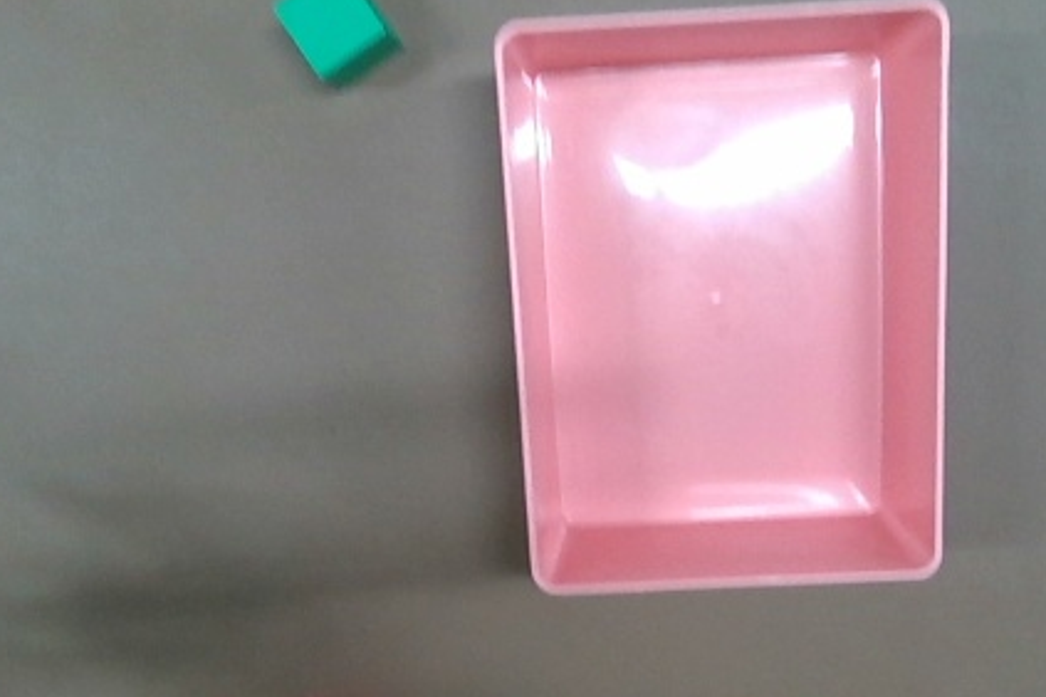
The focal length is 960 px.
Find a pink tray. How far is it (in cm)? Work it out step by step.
Position in the image: (527, 325)
Opposite edges: (720, 11), (745, 584)
Size in the image = √((745 - 720)² + (584 - 11)²) = 574 px
Physical size ≈ 32.7 cm
Distance from the camera = focal length × physical size / size in the image = 960 × 32.7 / 574 = 54.7 cm
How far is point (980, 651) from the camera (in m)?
0.68
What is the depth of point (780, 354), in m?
0.64
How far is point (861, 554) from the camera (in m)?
0.59
